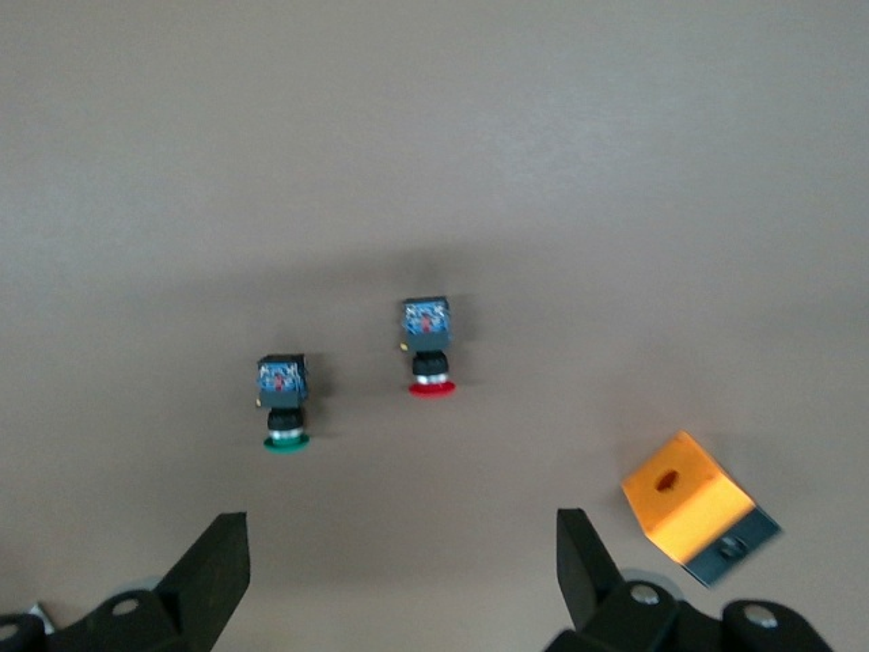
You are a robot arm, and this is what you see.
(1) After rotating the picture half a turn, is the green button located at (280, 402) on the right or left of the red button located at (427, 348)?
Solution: right
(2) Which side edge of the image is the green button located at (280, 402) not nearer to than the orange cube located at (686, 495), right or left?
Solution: right
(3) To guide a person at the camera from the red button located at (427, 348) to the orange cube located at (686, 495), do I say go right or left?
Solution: right
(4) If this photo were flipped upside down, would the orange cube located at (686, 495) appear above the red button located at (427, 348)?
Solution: yes
